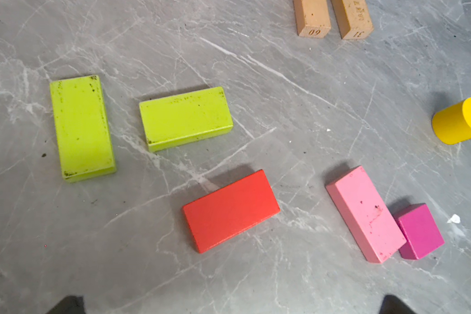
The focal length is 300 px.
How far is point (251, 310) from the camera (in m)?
0.200
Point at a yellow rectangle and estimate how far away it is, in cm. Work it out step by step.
Pixel: (87, 159)
Edges: (73, 78), (90, 177)
Size in pixels = √((90 − 73)² + (177 − 78)²) = 100 px
Actual size ≈ 6.2 cm
Distance from the camera = focal length × actual size / size in pixels = 300 × 6.2 / 100 = 18.6 cm
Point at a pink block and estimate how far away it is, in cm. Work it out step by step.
Pixel: (370, 222)
Edges: (348, 227), (385, 205)
Size in pixels = √((385 − 348)² + (227 − 205)²) = 43 px
Actual size ≈ 3.1 cm
Distance from the camera = focal length × actual size / size in pixels = 300 × 3.1 / 43 = 21.6 cm
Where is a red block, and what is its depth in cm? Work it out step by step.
Pixel: (220, 215)
Edges: (191, 230), (272, 192)
Size in pixels = √((272 − 191)² + (230 − 192)²) = 89 px
Actual size ≈ 6.0 cm
Distance from the camera = focal length × actual size / size in pixels = 300 × 6.0 / 89 = 20.2 cm
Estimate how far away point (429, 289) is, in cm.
23.3
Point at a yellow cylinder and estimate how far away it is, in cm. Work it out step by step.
Pixel: (464, 121)
Edges: (454, 105), (469, 138)
Size in pixels = √((469 − 454)² + (138 − 105)²) = 36 px
Actual size ≈ 2.9 cm
Distance from the camera = focal length × actual size / size in pixels = 300 × 2.9 / 36 = 24.2 cm
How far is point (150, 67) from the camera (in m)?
0.230
